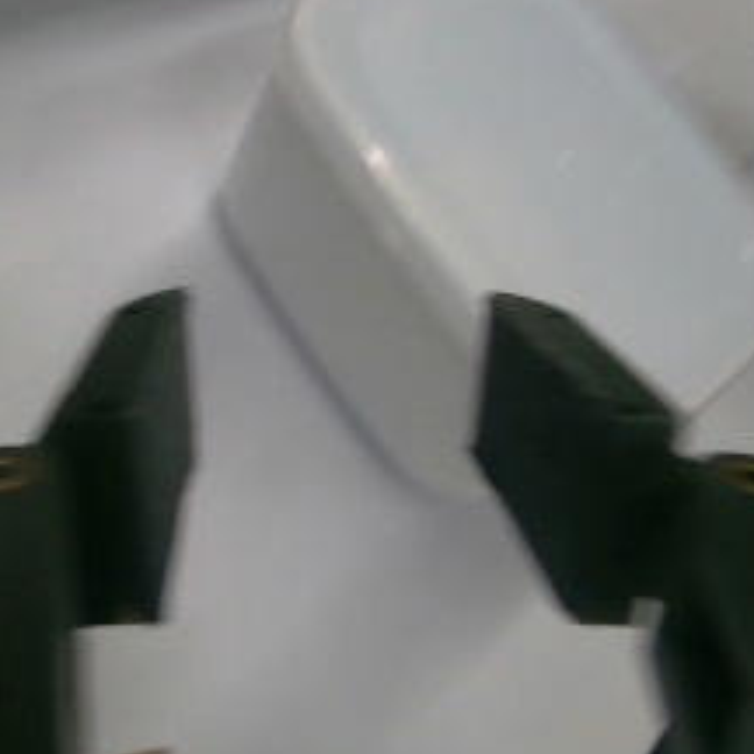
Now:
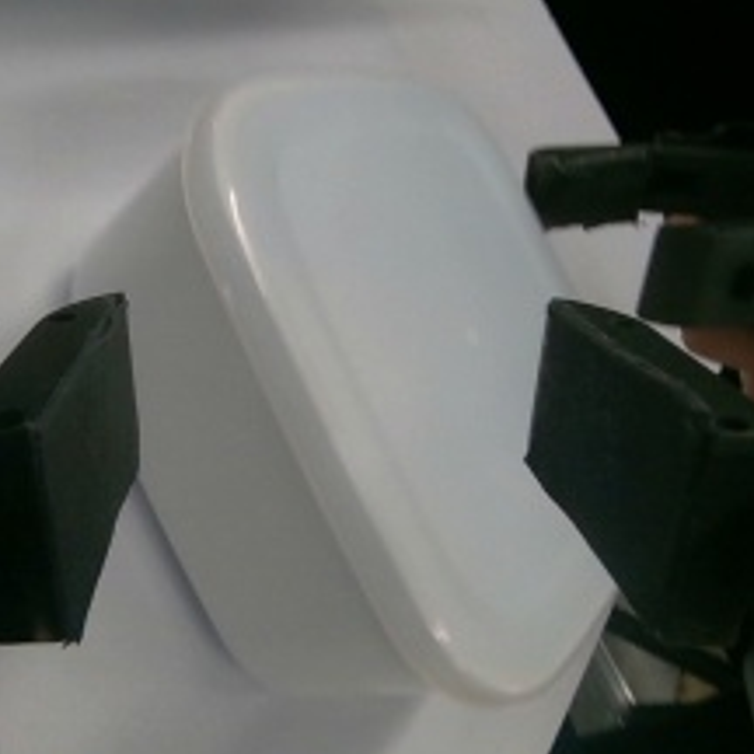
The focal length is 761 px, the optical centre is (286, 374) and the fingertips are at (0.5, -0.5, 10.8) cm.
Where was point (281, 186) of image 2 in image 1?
[365, 64]
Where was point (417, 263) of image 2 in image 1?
[510, 99]
